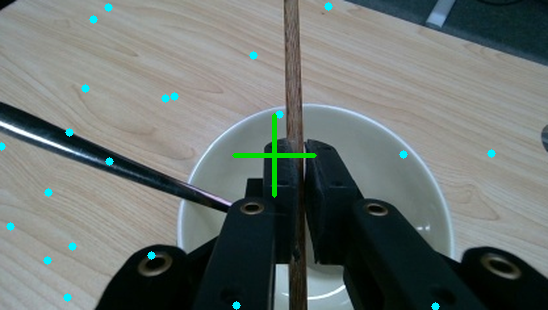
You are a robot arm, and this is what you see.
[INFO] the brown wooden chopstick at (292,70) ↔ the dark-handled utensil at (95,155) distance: 0.086 m
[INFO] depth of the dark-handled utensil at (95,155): 0.109 m
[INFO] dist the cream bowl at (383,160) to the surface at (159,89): 0.198 m
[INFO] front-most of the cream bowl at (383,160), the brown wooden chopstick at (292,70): the brown wooden chopstick
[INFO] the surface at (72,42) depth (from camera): 0.283 m
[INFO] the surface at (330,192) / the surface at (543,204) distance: 0.216 m
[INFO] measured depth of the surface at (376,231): 0.064 m
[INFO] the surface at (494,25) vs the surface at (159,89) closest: the surface at (159,89)
